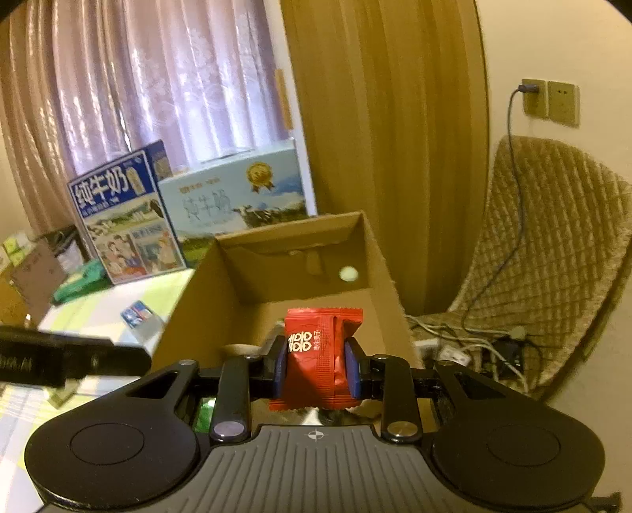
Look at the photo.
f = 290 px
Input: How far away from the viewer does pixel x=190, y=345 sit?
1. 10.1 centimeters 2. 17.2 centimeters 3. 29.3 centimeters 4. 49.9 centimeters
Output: 3
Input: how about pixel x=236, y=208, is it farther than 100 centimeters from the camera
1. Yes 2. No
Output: 2
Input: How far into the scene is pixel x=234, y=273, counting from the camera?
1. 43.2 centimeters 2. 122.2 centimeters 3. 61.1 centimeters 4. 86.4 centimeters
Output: 1
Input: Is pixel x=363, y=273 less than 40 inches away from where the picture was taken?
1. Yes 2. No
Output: 1
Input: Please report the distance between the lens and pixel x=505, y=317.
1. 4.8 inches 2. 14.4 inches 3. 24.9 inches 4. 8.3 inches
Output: 3
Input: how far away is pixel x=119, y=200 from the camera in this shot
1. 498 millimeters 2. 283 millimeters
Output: 1
